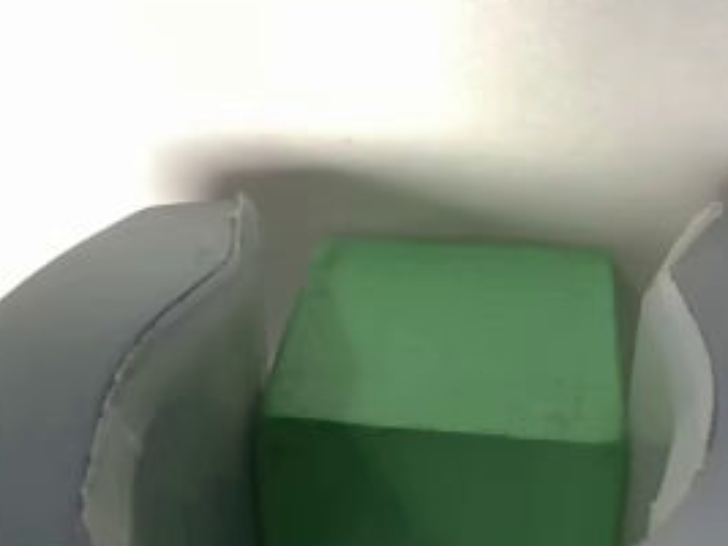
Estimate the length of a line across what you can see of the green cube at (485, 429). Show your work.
Physical span ≈ 3.8 cm
Edge pixels: (258, 438), (625, 424)
Apparent span = √((625 − 258)² + (438 − 424)²) = 367 px
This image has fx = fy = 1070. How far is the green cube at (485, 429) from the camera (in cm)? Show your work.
Distance from the camera = focal length × physical span / apparent span = 1070 × 3.8 / 367 = 11.1 cm
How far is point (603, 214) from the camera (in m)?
0.137
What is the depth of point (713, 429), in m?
0.074
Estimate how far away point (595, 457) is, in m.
0.107
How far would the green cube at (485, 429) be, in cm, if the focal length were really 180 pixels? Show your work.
Distance from the camera = focal length × physical span / apparent span = 180 × 3.8 / 367 = 1.9 cm
